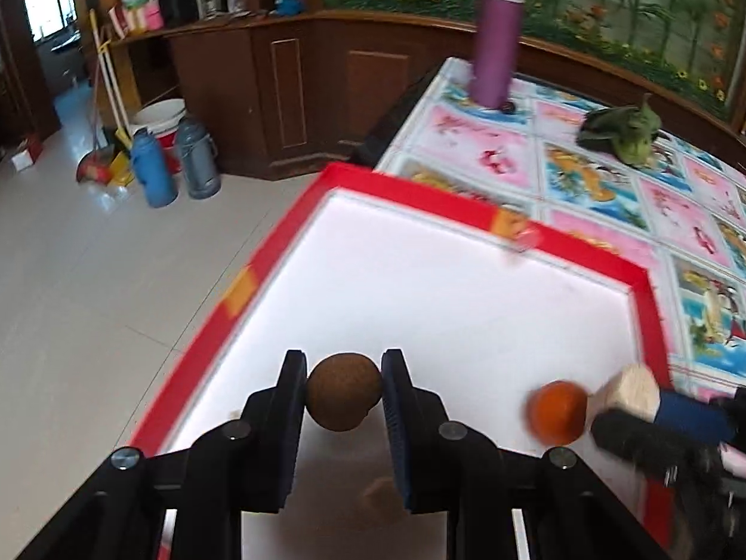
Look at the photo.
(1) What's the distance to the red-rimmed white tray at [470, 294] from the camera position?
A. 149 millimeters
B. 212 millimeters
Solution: B
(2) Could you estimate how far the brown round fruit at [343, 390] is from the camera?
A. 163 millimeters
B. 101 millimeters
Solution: B
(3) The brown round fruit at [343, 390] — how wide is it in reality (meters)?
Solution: 0.022 meters
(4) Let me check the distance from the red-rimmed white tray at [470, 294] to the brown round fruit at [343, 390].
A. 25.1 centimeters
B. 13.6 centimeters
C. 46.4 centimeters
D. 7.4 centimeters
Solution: B
